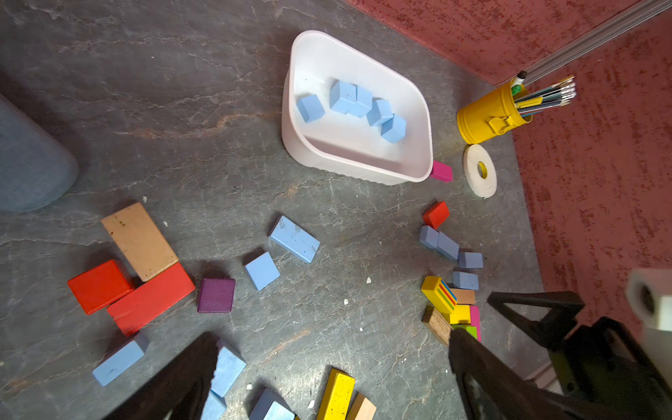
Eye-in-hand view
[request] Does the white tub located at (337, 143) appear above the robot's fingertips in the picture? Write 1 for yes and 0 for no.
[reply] 1
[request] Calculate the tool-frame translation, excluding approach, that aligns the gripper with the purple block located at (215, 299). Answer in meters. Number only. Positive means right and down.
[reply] (-0.111, 0.085)
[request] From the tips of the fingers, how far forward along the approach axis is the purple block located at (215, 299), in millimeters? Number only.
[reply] 101
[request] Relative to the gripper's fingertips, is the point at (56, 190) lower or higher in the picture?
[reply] higher
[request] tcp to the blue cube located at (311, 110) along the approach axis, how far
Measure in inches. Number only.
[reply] 11.6
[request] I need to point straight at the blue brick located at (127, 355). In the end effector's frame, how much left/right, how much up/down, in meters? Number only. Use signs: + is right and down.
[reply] (-0.163, 0.093)
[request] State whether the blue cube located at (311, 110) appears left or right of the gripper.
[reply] left
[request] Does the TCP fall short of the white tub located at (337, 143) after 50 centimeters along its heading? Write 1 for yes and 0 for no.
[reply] 0
